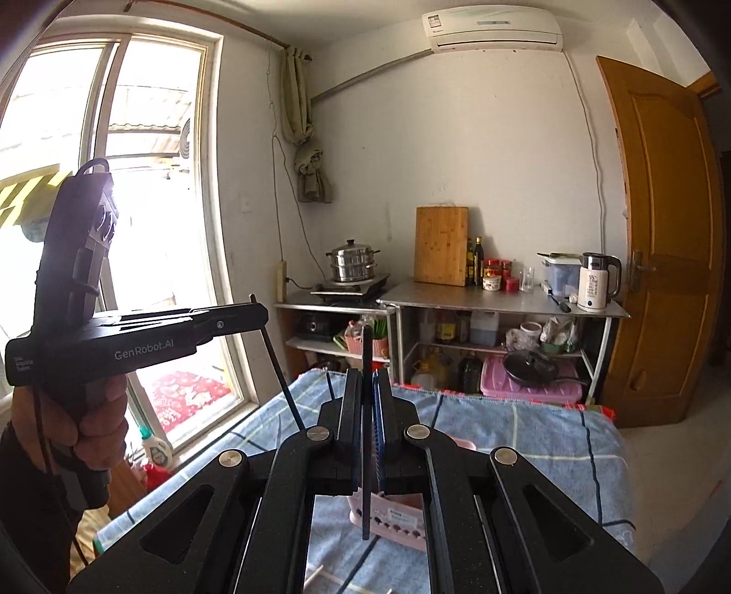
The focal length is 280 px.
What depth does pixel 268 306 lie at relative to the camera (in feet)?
5.030

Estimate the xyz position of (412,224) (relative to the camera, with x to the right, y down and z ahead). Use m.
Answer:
(0.290, -0.485, 1.593)

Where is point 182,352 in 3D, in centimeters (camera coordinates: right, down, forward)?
(-8.1, 2.1, 10.6)

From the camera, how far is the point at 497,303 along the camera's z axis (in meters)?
1.141

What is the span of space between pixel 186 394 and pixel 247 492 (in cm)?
226.5

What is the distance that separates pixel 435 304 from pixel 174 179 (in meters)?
3.157

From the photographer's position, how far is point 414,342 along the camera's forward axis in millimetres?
1528

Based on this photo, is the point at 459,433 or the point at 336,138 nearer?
the point at 459,433

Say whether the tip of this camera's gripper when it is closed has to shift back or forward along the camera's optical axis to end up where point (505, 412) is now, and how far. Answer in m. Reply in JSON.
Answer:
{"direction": "forward", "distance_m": 0.366}

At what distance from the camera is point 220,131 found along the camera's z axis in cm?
109.3

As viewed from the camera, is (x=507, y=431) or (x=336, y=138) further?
(x=336, y=138)

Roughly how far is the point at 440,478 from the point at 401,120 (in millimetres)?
1797

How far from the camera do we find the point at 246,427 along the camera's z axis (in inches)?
20.83

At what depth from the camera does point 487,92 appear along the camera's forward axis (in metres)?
1.133

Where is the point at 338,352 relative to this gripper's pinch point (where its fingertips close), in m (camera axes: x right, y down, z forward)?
(-0.137, 0.206, 1.368)

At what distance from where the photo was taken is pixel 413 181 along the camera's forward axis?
4.959ft

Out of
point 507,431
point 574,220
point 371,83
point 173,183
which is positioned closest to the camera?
point 507,431

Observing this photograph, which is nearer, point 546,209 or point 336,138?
point 546,209

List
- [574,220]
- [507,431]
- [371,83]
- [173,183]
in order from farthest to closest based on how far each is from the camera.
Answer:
[173,183] → [371,83] → [574,220] → [507,431]

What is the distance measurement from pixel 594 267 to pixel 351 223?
4.631ft

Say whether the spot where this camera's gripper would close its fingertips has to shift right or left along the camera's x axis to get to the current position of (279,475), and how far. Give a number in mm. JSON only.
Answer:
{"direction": "left", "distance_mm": 23}

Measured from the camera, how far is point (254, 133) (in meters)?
1.270

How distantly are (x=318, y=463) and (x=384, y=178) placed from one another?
67.97 inches

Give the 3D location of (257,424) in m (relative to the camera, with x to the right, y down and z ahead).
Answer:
(-0.228, 0.253, 0.540)

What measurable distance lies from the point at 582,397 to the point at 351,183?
5.894 feet

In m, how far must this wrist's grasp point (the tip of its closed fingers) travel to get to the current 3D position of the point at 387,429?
0.047

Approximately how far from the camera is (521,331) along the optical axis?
133.1cm
